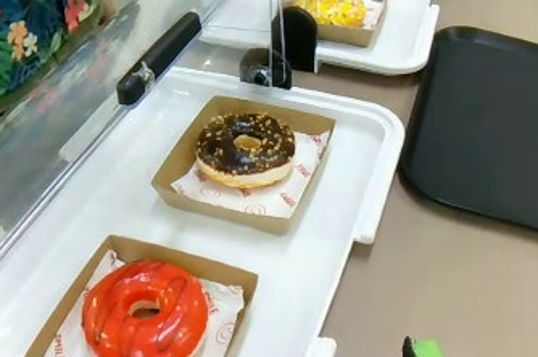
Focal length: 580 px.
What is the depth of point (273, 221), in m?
0.488
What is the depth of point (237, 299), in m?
0.442
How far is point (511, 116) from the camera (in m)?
0.588
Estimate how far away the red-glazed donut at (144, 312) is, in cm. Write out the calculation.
Actual size ~ 9.3 cm
Opposite edges: (82, 317), (206, 317)
Size in pixels = 206 - 82 = 124 px
Distance = focal length * actual size / size in pixels = 580 * 9.3 / 124 = 43.5 cm
